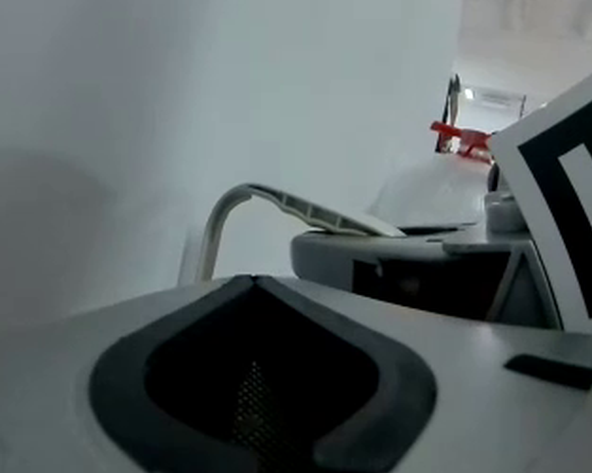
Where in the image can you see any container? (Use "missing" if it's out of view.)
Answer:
(409, 263)
